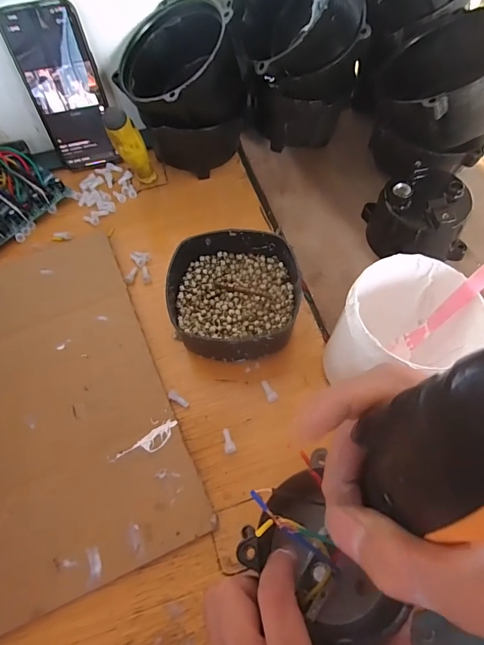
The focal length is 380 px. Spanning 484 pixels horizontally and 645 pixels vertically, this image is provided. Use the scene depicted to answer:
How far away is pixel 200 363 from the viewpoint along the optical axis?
362mm

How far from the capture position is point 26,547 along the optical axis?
0.286 metres

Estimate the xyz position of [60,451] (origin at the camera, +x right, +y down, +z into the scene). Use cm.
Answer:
(-15.4, 11.0, 32.0)

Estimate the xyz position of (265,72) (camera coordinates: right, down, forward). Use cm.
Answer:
(2.3, -24.4, 37.0)

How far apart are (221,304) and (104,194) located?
0.759 ft

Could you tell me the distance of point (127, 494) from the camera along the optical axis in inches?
11.83

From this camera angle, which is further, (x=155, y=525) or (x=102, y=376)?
(x=102, y=376)

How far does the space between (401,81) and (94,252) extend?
41.8 cm

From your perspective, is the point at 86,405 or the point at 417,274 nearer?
the point at 417,274

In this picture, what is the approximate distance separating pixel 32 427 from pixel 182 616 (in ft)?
0.639

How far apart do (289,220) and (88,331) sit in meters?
0.256

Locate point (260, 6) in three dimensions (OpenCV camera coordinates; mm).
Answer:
(21, -343, 413)

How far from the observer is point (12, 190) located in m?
0.462

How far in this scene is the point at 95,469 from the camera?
312 millimetres

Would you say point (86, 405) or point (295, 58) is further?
point (295, 58)

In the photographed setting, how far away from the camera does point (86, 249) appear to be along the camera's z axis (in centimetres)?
42.6

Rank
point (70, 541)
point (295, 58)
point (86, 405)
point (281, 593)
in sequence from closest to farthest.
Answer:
point (281, 593)
point (70, 541)
point (86, 405)
point (295, 58)

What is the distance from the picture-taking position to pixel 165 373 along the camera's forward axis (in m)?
0.358

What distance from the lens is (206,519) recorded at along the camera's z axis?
0.948 ft

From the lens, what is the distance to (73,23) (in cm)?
40.4

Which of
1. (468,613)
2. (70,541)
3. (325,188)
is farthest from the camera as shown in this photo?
(325,188)

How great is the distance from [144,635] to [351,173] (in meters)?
0.510

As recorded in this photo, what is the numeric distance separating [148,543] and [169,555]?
19 mm
